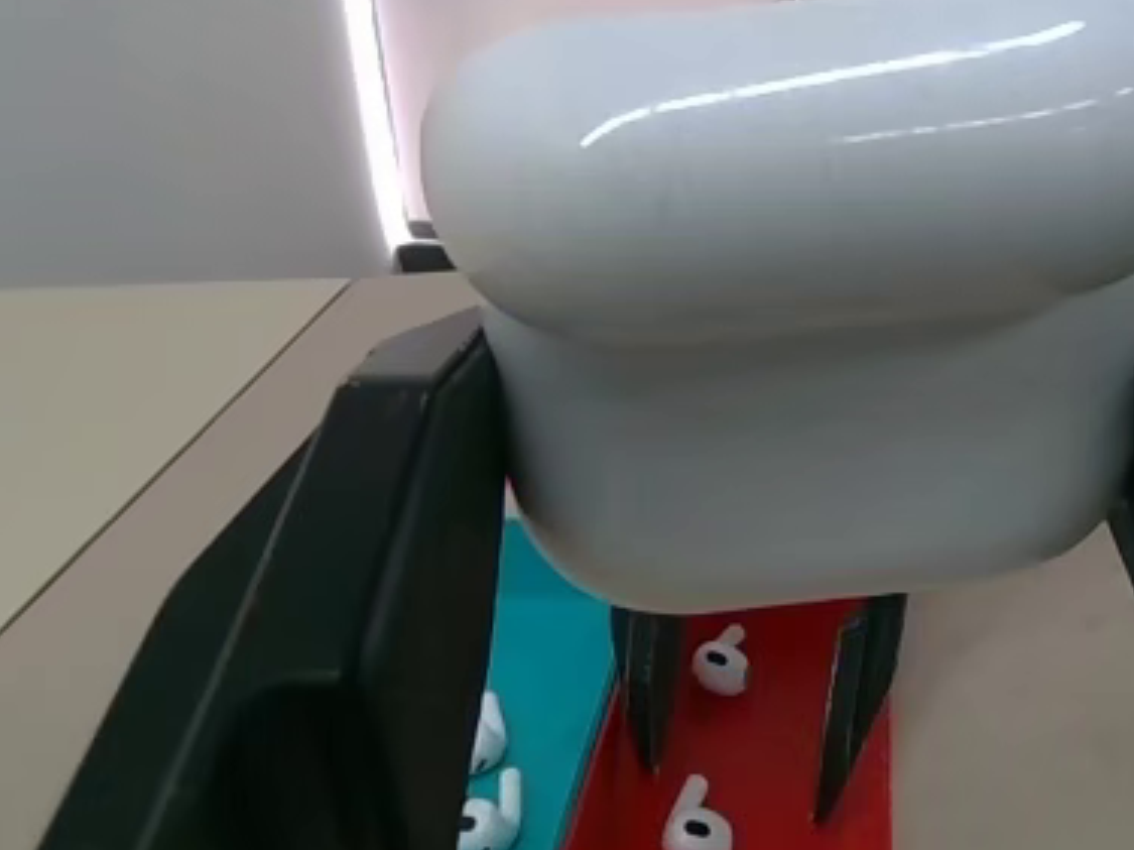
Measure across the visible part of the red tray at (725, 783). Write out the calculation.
Actual span ≈ 7.3 cm
Edges: (588, 783), (887, 783)
Apparent span = 887 − 588 = 299 px
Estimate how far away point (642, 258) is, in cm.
7.6
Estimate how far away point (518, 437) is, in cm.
9.4
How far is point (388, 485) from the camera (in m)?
0.072
